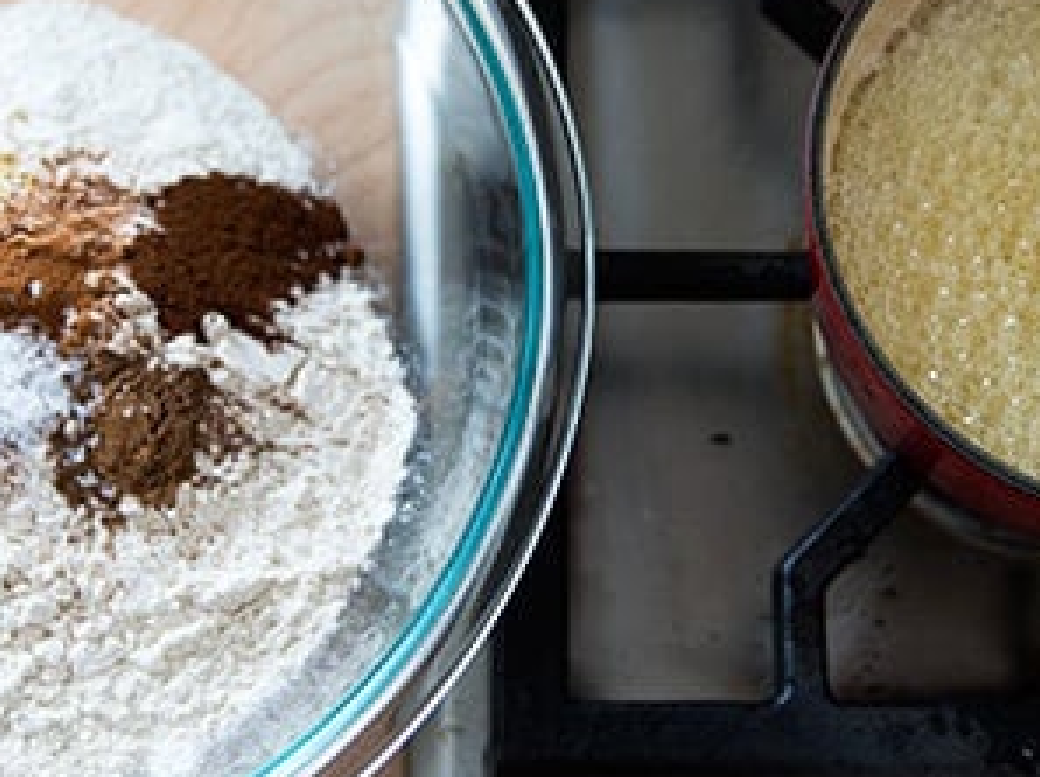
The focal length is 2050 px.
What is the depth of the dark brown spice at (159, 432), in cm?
59.1
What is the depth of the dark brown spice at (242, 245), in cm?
61.7
